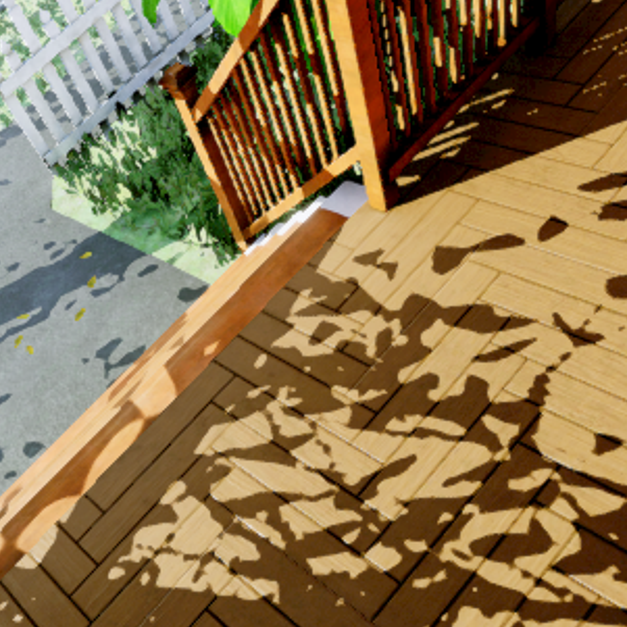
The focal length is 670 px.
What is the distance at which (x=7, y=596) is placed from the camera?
6.90 ft

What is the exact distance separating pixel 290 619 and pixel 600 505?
0.94 metres

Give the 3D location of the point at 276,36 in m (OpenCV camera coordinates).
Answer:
(-0.16, -0.97, 2.73)

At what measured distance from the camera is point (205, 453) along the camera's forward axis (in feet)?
7.62

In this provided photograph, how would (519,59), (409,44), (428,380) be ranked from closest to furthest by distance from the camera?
1. (428,380)
2. (409,44)
3. (519,59)

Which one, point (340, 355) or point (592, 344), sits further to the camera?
point (340, 355)

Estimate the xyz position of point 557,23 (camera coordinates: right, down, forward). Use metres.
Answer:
(1.07, -1.23, 3.47)

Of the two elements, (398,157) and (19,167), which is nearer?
(398,157)

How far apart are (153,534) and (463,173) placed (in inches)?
74.8

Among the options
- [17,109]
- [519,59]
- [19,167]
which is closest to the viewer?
[519,59]

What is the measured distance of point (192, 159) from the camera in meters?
5.01

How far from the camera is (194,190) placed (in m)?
4.62

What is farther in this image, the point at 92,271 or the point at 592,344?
the point at 92,271

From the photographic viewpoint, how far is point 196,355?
272 centimetres

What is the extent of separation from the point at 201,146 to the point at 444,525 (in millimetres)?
2415

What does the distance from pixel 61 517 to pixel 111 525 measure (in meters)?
0.23

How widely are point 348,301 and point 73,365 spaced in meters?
2.10

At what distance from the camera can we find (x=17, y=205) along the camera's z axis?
5564 millimetres

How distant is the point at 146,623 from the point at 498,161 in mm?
2242

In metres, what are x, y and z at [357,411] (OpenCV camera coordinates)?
(0.14, 0.35, 2.29)

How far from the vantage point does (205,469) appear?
2.27 m

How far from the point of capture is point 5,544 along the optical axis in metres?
2.31

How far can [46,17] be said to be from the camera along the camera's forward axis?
16.9ft
